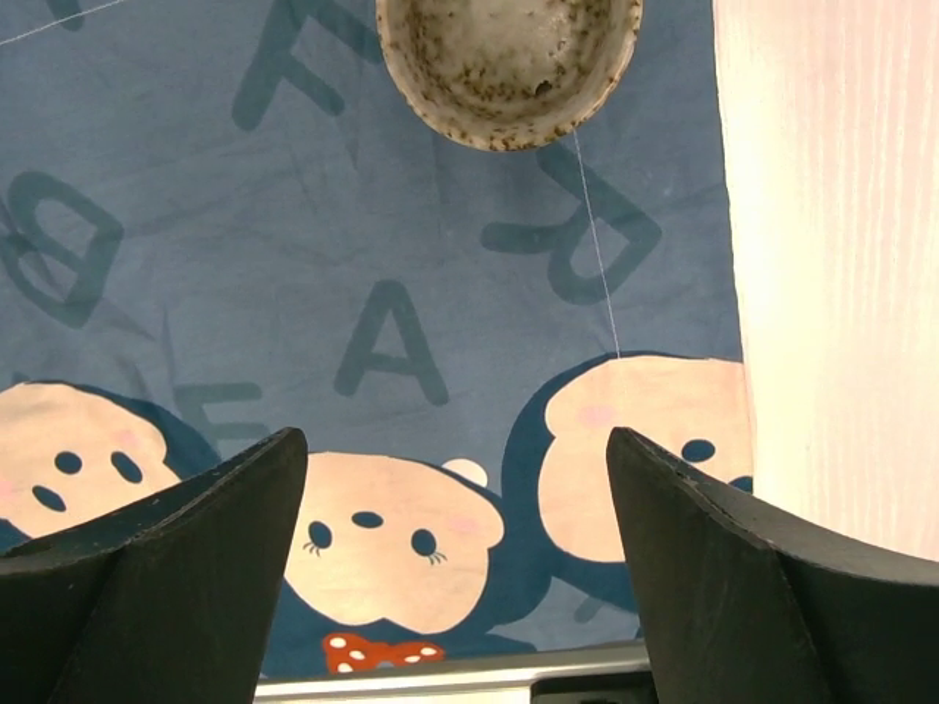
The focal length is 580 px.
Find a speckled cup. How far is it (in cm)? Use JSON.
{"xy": [501, 74], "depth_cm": 19.1}
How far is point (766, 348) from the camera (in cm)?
23.4
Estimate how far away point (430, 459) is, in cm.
27.5
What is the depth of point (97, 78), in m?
0.21
